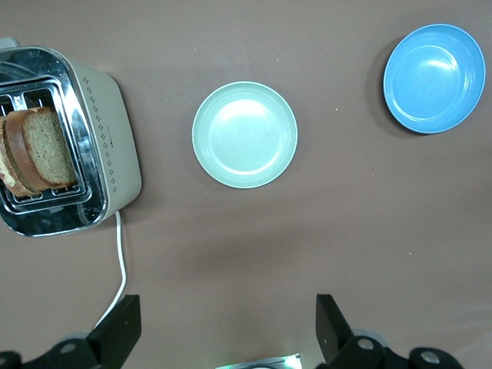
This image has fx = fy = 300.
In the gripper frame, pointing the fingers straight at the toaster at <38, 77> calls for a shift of 10.2 inches to the left and 7.3 inches up.
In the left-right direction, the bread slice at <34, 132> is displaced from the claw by 10.1 inches to the left.
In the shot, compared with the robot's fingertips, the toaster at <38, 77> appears higher.
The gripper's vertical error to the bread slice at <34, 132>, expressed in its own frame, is 4.4 inches up.
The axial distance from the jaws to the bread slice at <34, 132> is 8.4 inches.
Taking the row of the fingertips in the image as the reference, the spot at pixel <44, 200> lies above it.
